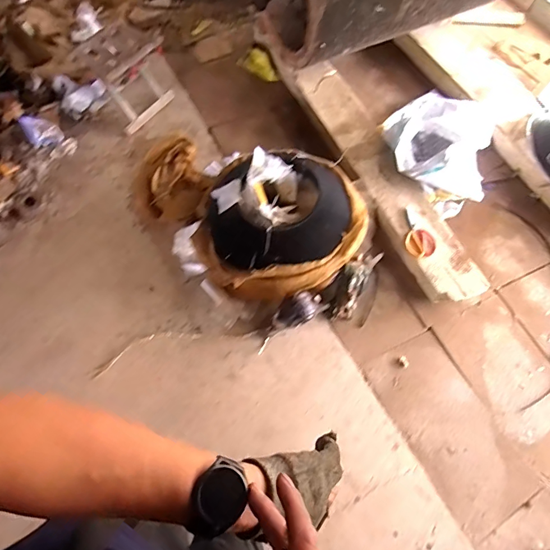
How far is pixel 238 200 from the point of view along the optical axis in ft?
4.26

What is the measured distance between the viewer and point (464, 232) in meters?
1.56

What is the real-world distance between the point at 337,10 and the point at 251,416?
1396mm

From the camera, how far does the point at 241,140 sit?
173.4cm

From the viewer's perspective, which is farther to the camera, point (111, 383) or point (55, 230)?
point (55, 230)

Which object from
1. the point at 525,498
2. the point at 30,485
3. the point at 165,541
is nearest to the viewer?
the point at 30,485

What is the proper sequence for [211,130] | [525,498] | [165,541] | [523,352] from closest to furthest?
[165,541], [525,498], [523,352], [211,130]

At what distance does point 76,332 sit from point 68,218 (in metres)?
0.46

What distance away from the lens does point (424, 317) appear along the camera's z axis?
1.42 m

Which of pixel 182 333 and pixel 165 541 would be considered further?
pixel 182 333

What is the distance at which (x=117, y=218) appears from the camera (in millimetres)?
1548

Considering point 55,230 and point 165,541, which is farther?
point 55,230

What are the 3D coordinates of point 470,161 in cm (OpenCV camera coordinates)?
(74.5, -43.2, 155.4)

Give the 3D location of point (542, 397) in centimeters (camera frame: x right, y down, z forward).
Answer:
(87.8, 40.1, 133.4)

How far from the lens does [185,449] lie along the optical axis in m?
0.35

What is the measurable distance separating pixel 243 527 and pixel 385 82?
1.92 m

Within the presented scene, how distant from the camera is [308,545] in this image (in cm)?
29.2

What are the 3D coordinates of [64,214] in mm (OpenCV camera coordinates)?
(-790, -227, 1529)

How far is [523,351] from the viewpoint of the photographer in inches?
54.40

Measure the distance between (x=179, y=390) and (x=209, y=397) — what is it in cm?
9.7

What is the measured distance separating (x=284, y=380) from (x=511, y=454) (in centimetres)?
72.7

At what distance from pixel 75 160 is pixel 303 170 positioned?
936 mm

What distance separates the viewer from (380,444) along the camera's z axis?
4.094 feet
